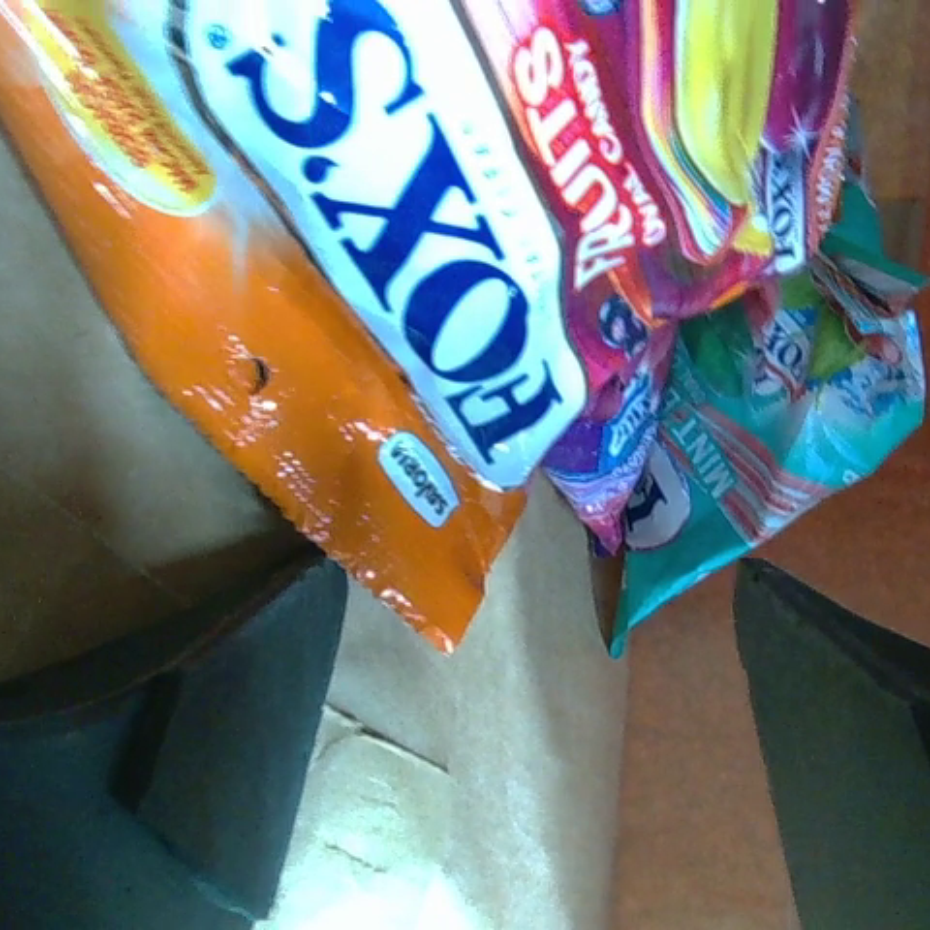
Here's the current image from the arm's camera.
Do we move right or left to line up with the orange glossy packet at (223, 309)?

left

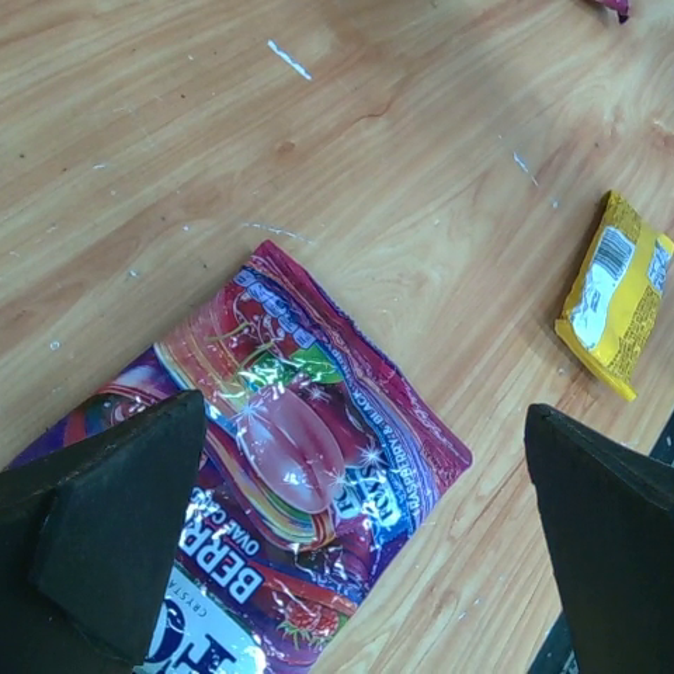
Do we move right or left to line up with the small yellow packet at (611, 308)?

right

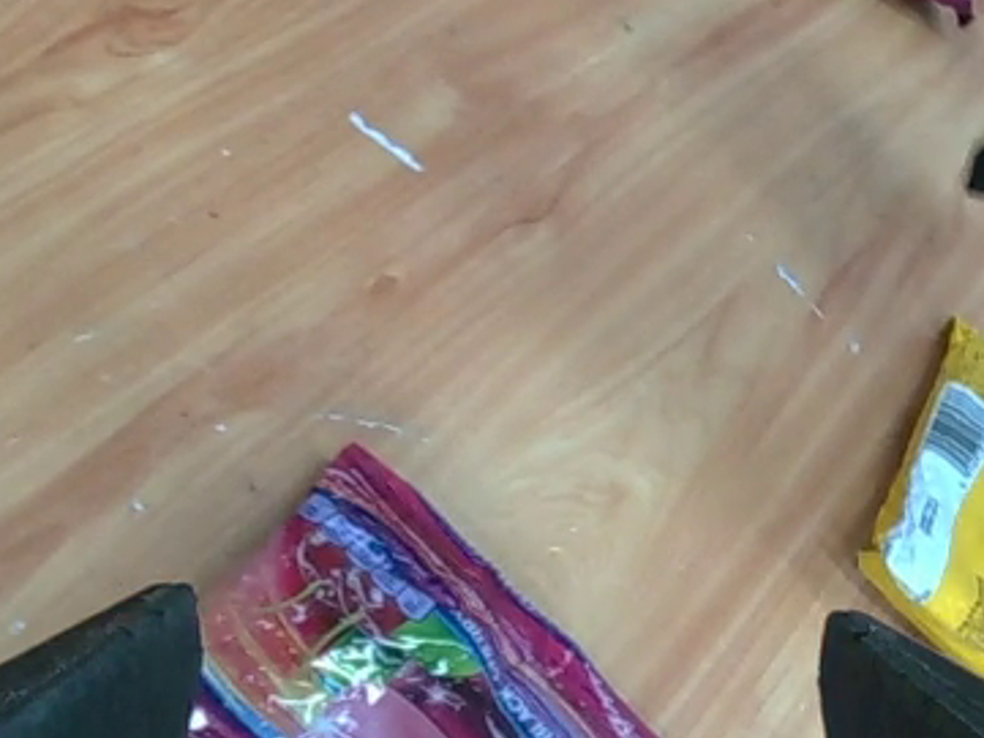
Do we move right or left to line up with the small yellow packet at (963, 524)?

right

